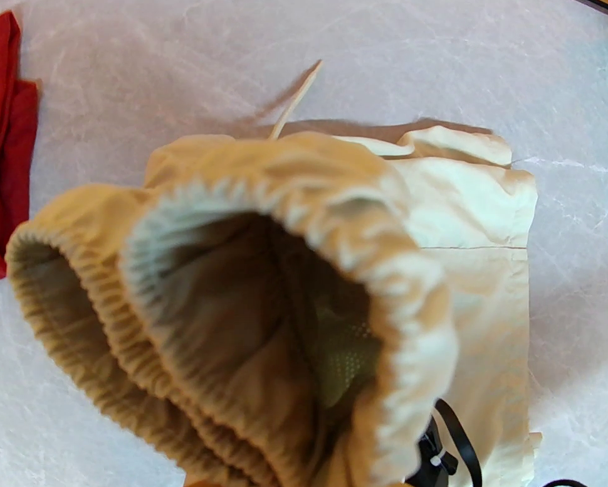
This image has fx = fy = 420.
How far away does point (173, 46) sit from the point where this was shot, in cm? I'd estimate 28.4 centimetres.
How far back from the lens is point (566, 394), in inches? Roughly 12.8 inches from the viewpoint.
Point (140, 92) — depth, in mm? 277 millimetres or so.
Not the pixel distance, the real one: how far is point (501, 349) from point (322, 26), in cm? Best guess: 30.2 centimetres.
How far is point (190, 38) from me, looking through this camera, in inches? 11.3 inches from the camera.
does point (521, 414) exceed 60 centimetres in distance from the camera No
